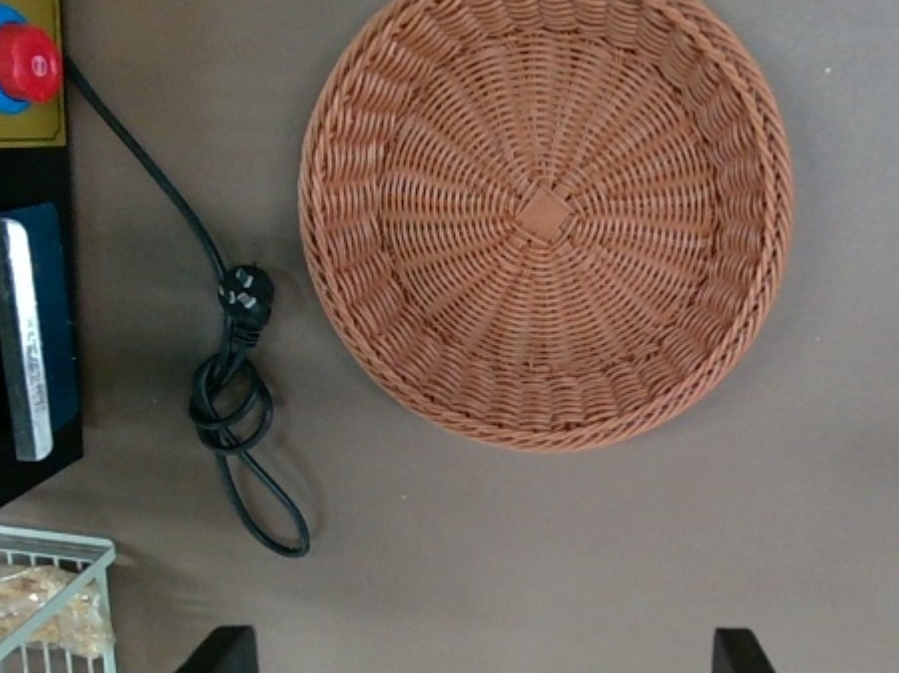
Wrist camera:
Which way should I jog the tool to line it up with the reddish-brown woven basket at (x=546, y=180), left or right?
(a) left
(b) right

(b) right

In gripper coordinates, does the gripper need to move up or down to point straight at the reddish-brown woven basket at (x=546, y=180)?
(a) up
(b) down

(a) up

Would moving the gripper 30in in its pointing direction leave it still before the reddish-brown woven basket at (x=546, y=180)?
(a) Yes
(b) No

(b) No

